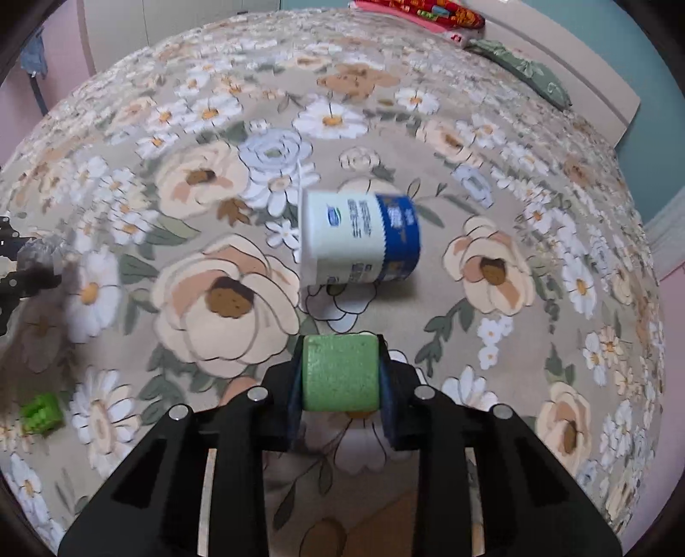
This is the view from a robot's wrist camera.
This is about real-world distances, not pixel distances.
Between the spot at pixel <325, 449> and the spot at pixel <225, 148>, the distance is 24.2 centimetres.
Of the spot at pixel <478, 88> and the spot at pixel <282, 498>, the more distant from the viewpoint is the spot at pixel <478, 88>.
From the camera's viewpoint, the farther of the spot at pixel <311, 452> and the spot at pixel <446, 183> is the spot at pixel <446, 183>.
